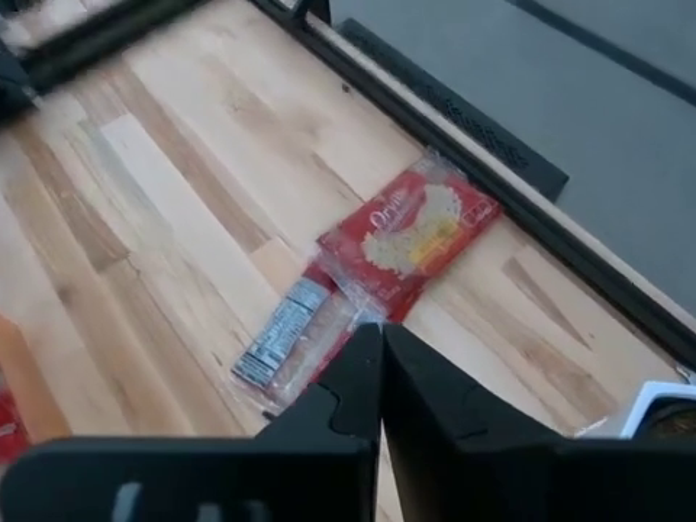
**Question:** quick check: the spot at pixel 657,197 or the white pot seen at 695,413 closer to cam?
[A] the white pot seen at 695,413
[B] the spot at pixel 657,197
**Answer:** [A]

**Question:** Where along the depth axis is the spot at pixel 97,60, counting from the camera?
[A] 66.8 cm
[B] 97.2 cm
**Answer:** [A]

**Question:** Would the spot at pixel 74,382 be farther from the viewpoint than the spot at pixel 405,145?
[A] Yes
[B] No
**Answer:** [B]

